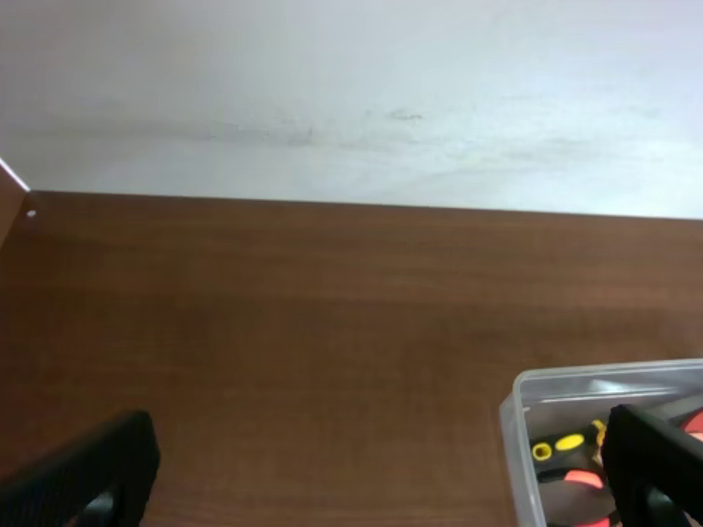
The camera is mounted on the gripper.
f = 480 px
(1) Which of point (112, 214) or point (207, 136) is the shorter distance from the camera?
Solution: point (207, 136)
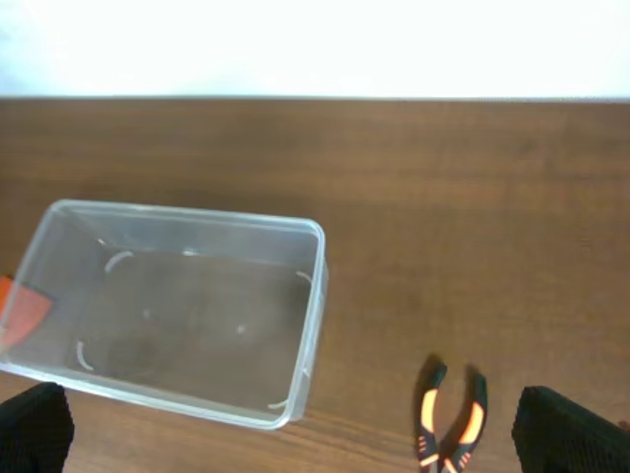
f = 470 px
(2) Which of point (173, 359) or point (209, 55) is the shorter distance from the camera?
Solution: point (173, 359)
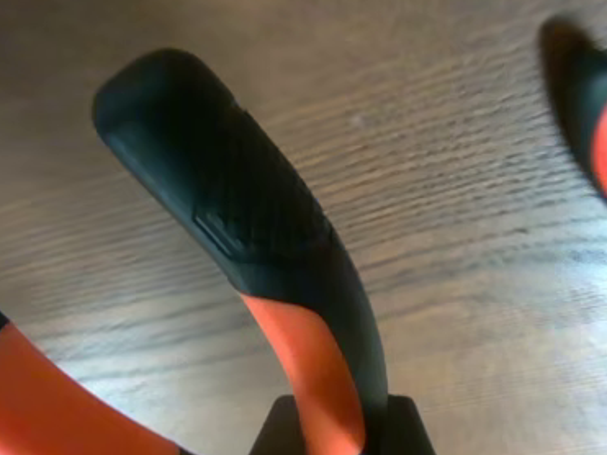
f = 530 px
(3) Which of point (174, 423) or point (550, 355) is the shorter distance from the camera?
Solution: point (550, 355)
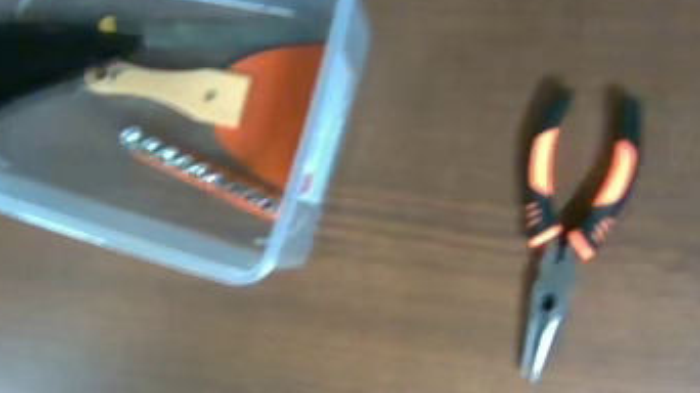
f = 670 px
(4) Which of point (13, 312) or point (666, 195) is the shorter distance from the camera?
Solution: point (666, 195)
